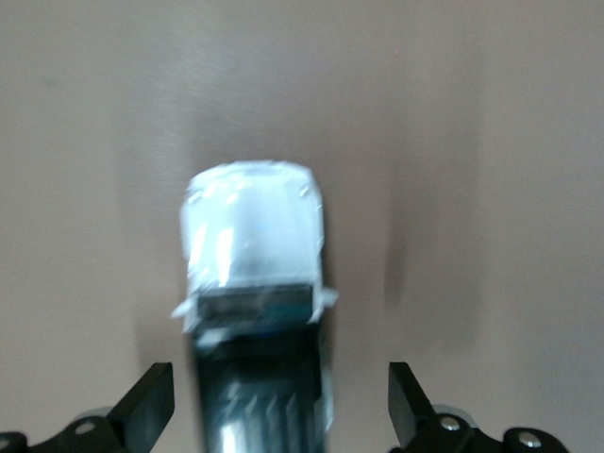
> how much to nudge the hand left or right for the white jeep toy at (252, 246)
1.1 cm to the left
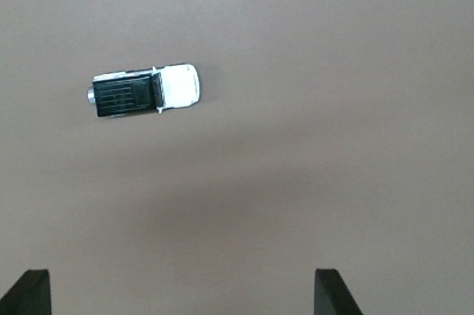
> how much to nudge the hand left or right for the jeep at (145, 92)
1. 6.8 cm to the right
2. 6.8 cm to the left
2
